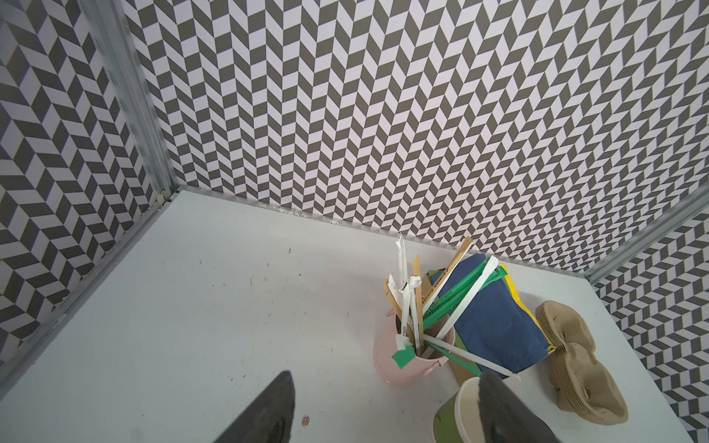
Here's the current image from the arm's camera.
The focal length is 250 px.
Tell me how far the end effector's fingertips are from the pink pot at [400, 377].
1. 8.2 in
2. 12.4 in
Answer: 2. 12.4 in
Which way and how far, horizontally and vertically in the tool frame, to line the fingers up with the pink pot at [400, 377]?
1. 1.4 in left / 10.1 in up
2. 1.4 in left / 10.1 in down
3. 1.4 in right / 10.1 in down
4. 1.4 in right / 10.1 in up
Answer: 3. 1.4 in right / 10.1 in down
